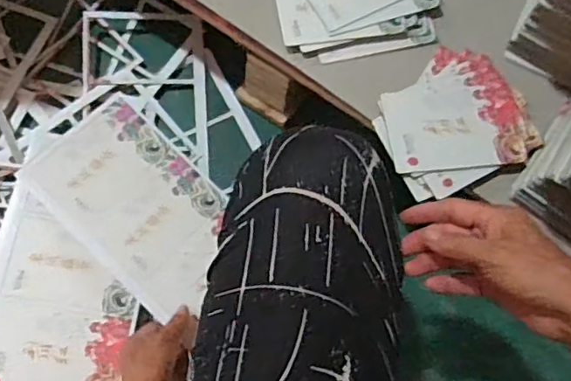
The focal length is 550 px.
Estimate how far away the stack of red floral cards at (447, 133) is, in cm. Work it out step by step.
Edge pixels: (392, 162), (523, 99)
True span: about 15.2 cm
Apparent span = sqrt((523 - 392)^2 + (162 - 99)^2) = 145 px
Depth = focal length * true span / apparent span = 550 * 15.2 / 145 = 57.7 cm
